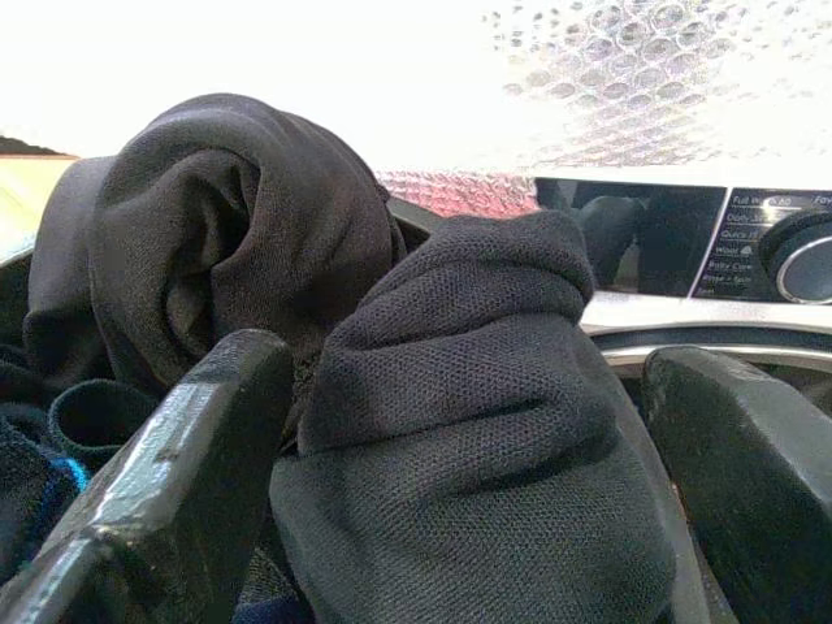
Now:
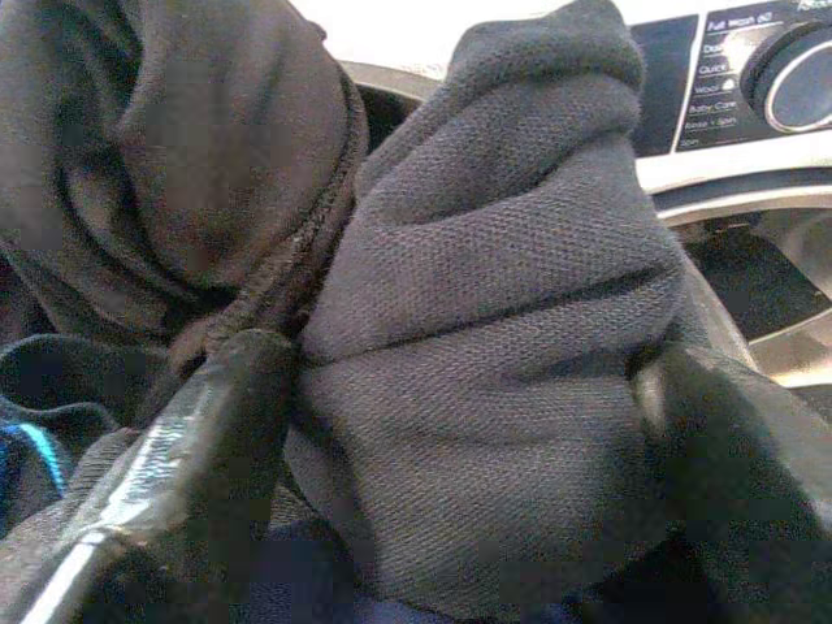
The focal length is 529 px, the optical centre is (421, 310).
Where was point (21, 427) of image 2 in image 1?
[68, 461]
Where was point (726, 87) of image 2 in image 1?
[744, 252]
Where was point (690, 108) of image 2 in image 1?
[710, 263]
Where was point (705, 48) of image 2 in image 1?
[728, 216]
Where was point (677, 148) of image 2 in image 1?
[694, 294]
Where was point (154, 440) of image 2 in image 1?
on the gripper
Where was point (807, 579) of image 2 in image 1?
on the gripper
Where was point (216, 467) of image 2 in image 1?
on the gripper
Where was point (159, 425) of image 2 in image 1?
on the gripper
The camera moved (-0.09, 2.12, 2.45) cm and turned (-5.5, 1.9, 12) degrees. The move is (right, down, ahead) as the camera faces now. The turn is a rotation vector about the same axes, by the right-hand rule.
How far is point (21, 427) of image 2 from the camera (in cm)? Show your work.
Match in image 1: (68, 461)
Lens distortion: small
Without the rotation = (68, 461) rotated by (5.5, -1.9, -12) degrees = (87, 481)
Shift in x = 87 - 21 = 66 px
Pixels from centre = 87 - 421 = -334 px
Depth = (focal length · move right - pixels from centre · move ahead) / shift = (529 · (-0.09) - (-334) · 2.45) / 66 = (-47.61 - (-818.3)) / 66 = 770.69 / 66 = 11.7 cm
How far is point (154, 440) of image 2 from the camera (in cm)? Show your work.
Match in image 1: it moves with the camera, so can't triangulate
Estimated depth ≈ 6.3 cm
